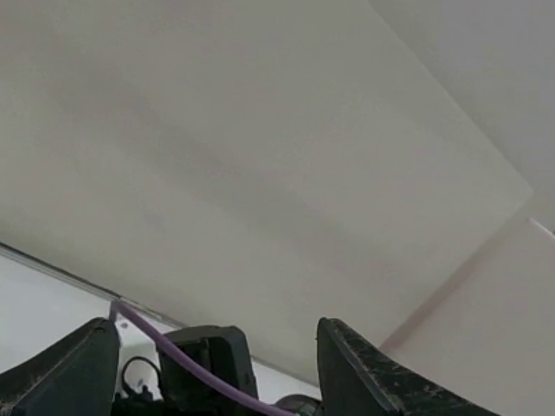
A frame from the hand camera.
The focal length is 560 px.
The camera sees pixel <125, 239> at a depth of eighty-one centimetres.
Between pixel <452, 408> and pixel <534, 221>, the one closer to the camera is pixel <452, 408>.
Pixel <179, 258> appears at a camera distance of eighty-six centimetres.
Along the camera's viewing axis, pixel <193, 142> is seventy-eight centimetres out.
Pixel <462, 67> appears at a camera distance of eighty-seven centimetres.
The distance of pixel <452, 408> from pixel <193, 142> is about seventy-two centimetres.
The image puts pixel <344, 191> at a depth of ninety centimetres.
